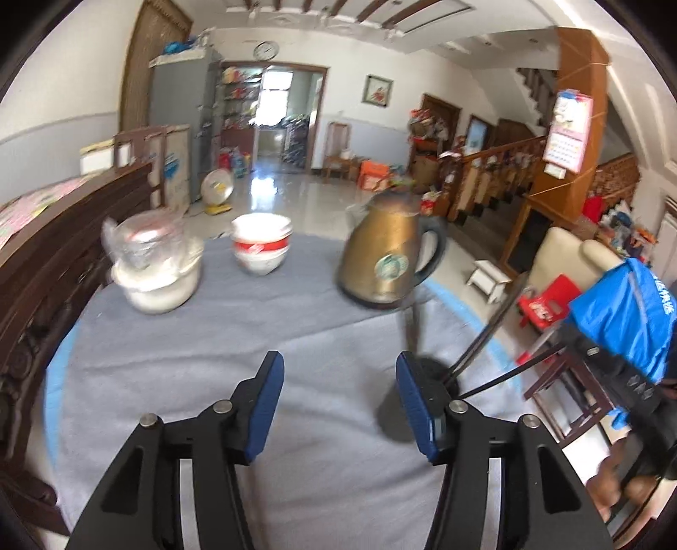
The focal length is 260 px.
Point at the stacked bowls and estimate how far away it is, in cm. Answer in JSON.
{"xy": [261, 244], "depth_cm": 47.4}
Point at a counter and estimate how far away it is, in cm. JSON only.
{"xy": [169, 381], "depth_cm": 29.7}
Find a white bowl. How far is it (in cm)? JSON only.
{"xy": [155, 267], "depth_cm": 33.6}
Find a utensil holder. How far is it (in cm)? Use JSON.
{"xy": [392, 414], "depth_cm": 27.9}
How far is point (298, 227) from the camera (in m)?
2.273
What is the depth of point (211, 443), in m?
0.060
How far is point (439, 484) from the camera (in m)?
0.240
